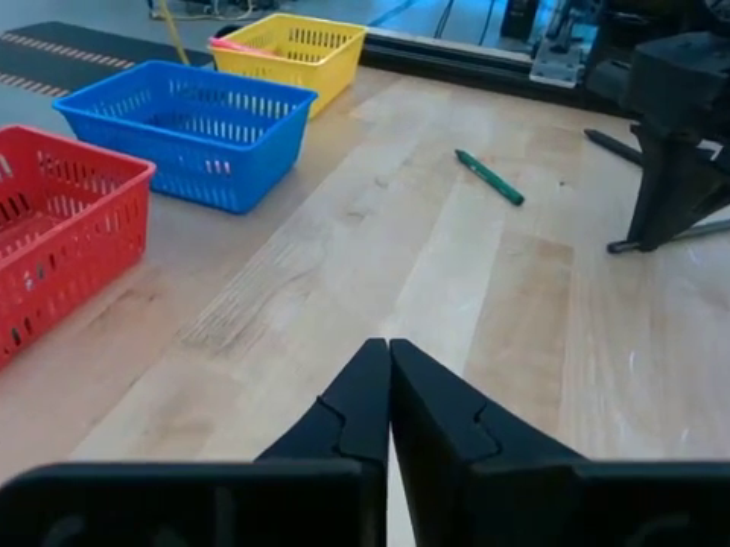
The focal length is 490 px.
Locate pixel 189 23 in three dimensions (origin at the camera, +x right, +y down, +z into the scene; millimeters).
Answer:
(-1338, -1902, 3685)

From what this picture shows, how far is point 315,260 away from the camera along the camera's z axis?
30.8 cm

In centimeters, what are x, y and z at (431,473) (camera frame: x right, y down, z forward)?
(1.0, 3.0, 7.3)

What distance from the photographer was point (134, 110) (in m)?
0.383

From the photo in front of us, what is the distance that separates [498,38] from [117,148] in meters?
3.942

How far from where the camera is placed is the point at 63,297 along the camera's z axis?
9.45 inches

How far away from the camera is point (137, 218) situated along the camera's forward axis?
270 millimetres

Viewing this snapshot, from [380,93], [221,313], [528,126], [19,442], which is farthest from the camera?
[380,93]

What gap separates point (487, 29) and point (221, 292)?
13.929 ft

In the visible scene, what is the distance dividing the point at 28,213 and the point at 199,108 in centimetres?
16.3

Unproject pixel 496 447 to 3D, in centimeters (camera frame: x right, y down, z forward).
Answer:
(1.6, 2.2, 6.1)

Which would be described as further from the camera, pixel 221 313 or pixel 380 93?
pixel 380 93

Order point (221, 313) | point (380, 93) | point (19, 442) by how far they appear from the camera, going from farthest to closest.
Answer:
1. point (380, 93)
2. point (221, 313)
3. point (19, 442)

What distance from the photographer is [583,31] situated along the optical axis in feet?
2.077

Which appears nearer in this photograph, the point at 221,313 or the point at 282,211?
the point at 221,313

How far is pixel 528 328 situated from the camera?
0.277 m

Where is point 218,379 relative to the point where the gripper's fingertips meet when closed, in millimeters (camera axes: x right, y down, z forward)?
(-75, 30, 121)

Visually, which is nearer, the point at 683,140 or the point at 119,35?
the point at 683,140

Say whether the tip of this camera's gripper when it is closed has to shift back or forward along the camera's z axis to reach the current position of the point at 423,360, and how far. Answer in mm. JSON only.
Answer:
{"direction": "back", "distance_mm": 18}

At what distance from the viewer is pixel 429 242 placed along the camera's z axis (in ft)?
1.094

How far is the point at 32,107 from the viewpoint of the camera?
2386mm

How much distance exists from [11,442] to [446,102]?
0.486 meters

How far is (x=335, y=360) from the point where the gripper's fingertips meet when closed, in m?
0.140

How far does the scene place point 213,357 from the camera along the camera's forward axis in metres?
0.241

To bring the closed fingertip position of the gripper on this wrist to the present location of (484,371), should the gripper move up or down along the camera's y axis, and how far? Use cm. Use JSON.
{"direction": "down", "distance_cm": 2.9}

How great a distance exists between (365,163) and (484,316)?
0.189 m

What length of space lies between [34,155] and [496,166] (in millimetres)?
344
